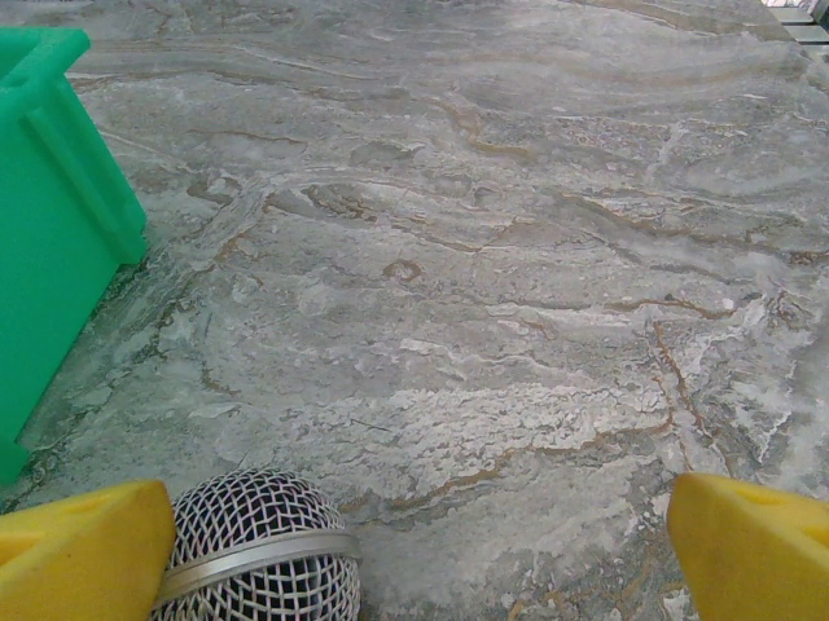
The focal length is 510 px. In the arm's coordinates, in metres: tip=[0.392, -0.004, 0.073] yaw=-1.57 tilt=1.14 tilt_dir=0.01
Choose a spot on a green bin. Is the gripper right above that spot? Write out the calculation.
Green bin: pixel (73, 219)
Spot straight below the gripper: (426, 573)
Offset right in the picture ≈ -0.118 m
Offset up in the picture ≈ 0.103 m
Picture right, in the arm's axes = (cos(yaw), sin(yaw)) = (cos(-1.57), sin(-1.57)) = (0.001, -1.000)
Picture up, in the arm's axes = (-sin(yaw), cos(yaw)) = (1.000, 0.001)
Move = offset right × picture right + offset up × picture up = -0.118 × (0.001, -1.000) + 0.103 × (1.000, 0.001) = (0.103, 0.118) m
Target = tip + move = (0.392, -0.004) + (0.103, 0.118) = (0.495, 0.114) m
Distance to move = √(0.103² + 0.118²) = 0.157 m
Lined up (within 0.02 m)? 0.157 ≥ 0.02, so no
